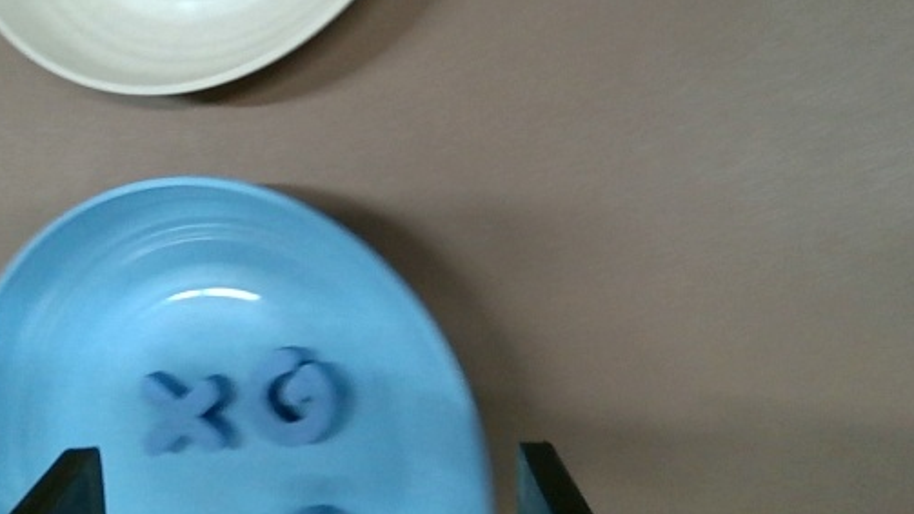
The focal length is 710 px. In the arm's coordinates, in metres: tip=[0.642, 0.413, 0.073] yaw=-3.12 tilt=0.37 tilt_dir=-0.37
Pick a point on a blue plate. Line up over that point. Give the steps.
Blue plate: pixel (195, 327)
Going straight down, the gripper lands at: (389, 390)
Error right in the image: about -0.073 m
Error up in the image: about 0.017 m
Image right, in the arm's axes = (cos(yaw), sin(yaw)) = (cos(-3.12), sin(-3.12)) = (-1.000, -0.022)
Image up, in the arm's axes = (-sin(yaw), cos(yaw)) = (0.022, -1.000)
Move = error right * image right + error up * image up = -0.073 * (-1.000, -0.022) + 0.017 * (0.022, -1.000) = (0.073, -0.015) m
Goal = tip + move = (0.642, 0.413) + (0.073, -0.015) = (0.715, 0.398) m
Distance to move = sqrt(0.073^2 + (-0.015)^2) = 0.075 m
Already lined up (within 0.02 m)? 0.075 >= 0.02, so no
